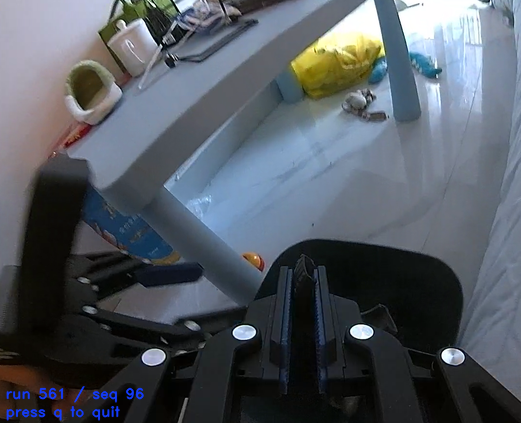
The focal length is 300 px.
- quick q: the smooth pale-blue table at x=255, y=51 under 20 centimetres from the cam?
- No.
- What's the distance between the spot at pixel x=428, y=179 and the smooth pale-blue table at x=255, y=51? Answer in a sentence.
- The distance from the spot at pixel x=428, y=179 to the smooth pale-blue table at x=255, y=51 is 51.4 centimetres.
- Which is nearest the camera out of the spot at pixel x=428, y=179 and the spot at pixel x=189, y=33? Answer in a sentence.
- The nearer to the camera, of the spot at pixel x=428, y=179 and the spot at pixel x=189, y=33, is the spot at pixel x=189, y=33.
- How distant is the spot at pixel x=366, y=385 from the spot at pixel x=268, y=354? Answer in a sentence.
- The spot at pixel x=268, y=354 and the spot at pixel x=366, y=385 sit about 2.8 centimetres from each other.
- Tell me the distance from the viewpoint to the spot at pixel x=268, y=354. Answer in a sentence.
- In camera coordinates, the spot at pixel x=268, y=354 has a depth of 7.6 centimetres.
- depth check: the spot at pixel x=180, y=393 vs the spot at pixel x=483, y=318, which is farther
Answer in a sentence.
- Checking the spot at pixel x=180, y=393 against the spot at pixel x=483, y=318, the farther from the camera turns out to be the spot at pixel x=483, y=318.
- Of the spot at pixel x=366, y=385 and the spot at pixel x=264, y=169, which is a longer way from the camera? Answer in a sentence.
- Of the spot at pixel x=366, y=385 and the spot at pixel x=264, y=169, the one farther from the camera is the spot at pixel x=264, y=169.
